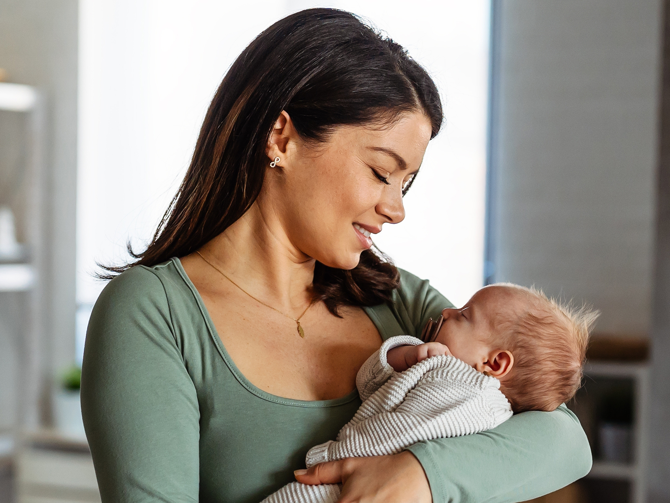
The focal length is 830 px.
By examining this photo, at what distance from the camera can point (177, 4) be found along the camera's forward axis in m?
4.15

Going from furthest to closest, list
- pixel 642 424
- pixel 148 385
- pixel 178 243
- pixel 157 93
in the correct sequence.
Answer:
pixel 157 93 → pixel 642 424 → pixel 178 243 → pixel 148 385

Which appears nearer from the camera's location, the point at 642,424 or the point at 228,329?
the point at 228,329

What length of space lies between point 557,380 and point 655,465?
2397 millimetres

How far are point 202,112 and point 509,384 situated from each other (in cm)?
302

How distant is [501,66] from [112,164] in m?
1.96

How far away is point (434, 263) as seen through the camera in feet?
13.0

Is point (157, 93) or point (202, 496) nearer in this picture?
point (202, 496)

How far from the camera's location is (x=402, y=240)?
13.0 feet

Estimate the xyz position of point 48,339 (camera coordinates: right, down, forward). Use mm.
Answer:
(-1440, 441, 4214)

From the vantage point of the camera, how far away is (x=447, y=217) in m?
3.93

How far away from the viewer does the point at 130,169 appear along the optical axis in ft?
13.7

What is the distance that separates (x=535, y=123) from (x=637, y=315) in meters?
0.99

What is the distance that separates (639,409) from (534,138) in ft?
4.26

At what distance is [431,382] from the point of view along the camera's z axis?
4.07ft

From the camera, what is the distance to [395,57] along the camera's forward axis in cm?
129

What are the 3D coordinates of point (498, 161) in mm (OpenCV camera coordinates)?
(767, -424, 3893)

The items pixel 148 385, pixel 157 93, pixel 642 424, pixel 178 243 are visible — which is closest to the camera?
pixel 148 385

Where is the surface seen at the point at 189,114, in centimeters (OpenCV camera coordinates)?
(-72, -68, 416)

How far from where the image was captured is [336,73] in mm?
1231

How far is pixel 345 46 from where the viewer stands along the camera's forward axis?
1.24 metres

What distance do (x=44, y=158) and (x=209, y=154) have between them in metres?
3.13

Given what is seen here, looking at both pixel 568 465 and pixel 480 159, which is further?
pixel 480 159
